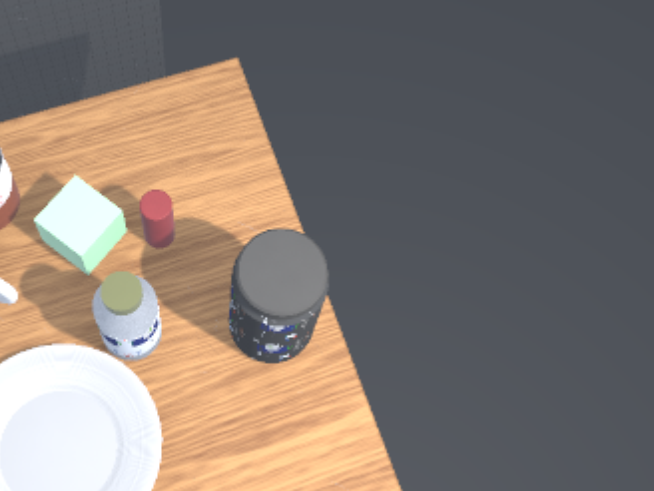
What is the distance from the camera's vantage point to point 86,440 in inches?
32.98

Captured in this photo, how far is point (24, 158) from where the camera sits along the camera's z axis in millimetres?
913

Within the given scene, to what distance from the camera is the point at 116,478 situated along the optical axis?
0.828m

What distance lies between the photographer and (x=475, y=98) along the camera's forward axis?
2.027 m

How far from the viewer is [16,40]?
1434mm

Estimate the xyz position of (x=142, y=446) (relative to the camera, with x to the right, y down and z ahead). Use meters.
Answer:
(-0.145, 0.157, 0.833)

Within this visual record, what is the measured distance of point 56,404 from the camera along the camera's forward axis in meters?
0.844

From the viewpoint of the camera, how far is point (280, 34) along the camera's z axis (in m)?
2.029

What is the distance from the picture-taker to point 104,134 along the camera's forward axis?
929 millimetres

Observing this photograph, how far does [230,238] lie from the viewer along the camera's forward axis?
909 millimetres
